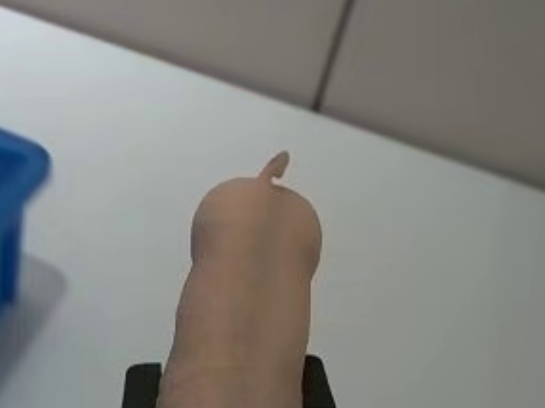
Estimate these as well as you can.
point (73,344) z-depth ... 31.7 centimeters
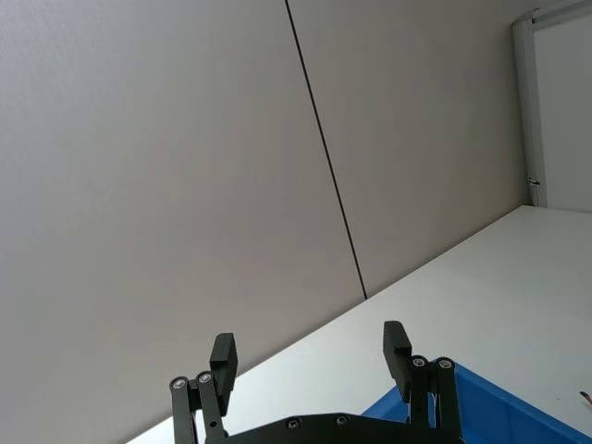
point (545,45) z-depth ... 62.0 centimeters
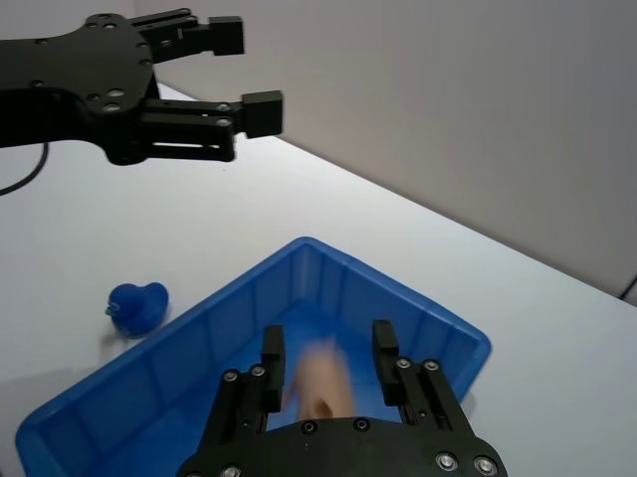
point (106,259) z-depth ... 42.4 centimeters
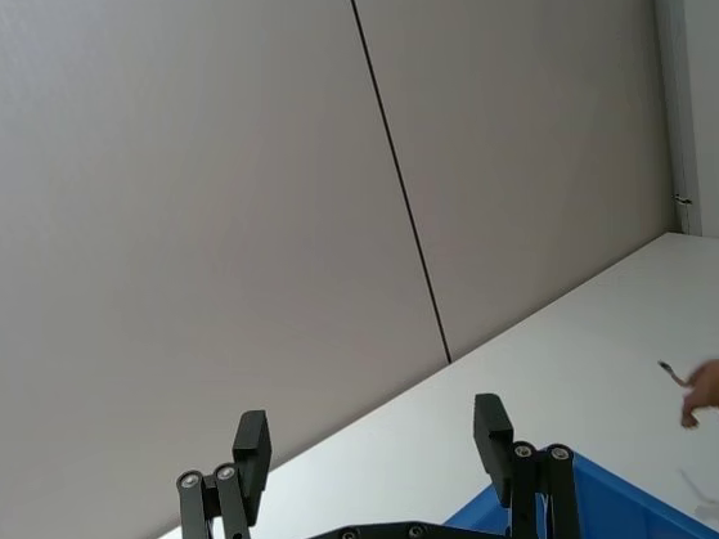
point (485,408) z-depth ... 17.4 centimeters
